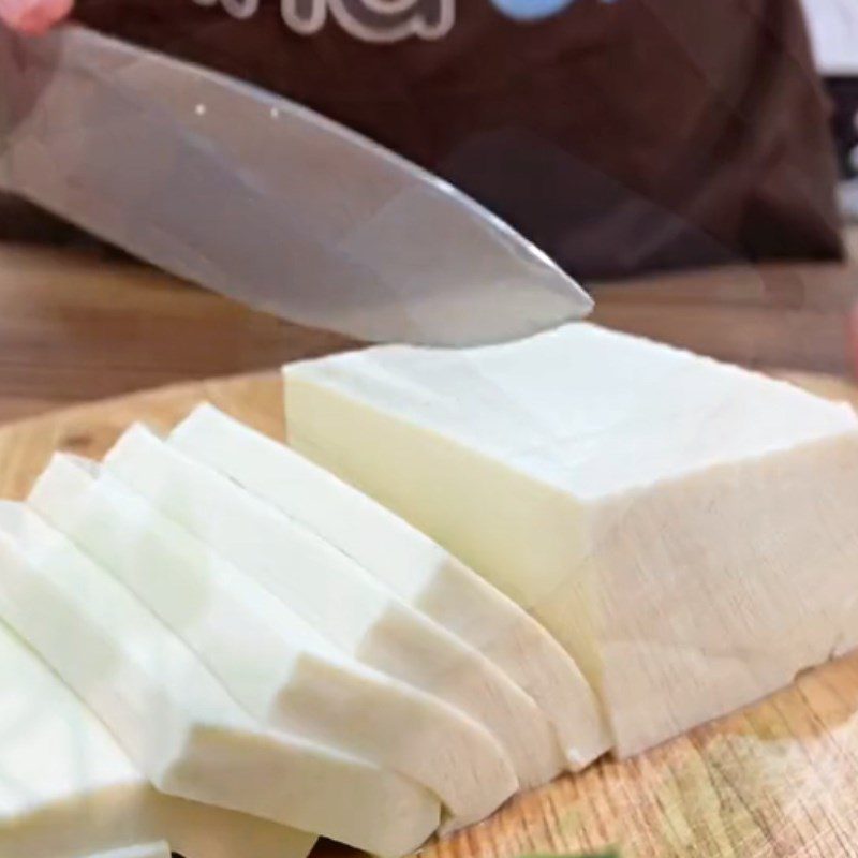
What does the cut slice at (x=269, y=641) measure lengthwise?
Around 8.5 cm, longest side.

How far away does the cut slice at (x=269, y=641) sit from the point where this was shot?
30.2 cm or so.

